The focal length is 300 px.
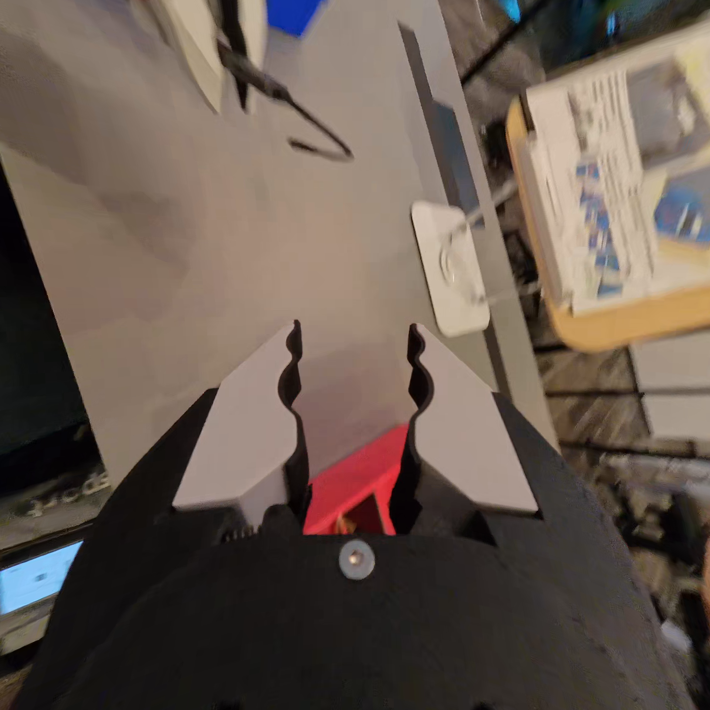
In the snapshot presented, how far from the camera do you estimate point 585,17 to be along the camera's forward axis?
13.489 ft

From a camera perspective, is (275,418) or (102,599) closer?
(102,599)

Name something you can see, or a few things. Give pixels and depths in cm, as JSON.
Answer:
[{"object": "hub", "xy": [250, 73], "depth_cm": 18.3}, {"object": "white-based stand", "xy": [446, 269], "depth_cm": 51.4}, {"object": "printed sheet", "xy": [599, 184], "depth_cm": 37.1}, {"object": "red bin", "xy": [357, 472], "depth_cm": 28.8}]

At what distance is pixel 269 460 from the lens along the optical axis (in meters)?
0.07

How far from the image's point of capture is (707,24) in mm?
342

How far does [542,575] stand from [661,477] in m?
5.64

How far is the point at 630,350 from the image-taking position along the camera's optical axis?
146.24 inches

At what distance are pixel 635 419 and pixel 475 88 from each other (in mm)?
3964

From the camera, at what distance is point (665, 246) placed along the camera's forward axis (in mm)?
366

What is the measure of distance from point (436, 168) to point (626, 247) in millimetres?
339

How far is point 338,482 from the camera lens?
0.925 ft

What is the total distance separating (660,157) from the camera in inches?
14.17

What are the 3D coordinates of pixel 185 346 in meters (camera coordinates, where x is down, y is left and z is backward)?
(-0.008, 0.154, -0.271)

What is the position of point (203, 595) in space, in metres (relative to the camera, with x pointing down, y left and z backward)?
(0.037, 0.023, -0.045)

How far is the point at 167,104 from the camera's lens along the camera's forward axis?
291 mm

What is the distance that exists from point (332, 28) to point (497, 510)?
0.65m

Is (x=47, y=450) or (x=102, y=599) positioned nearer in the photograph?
(x=102, y=599)
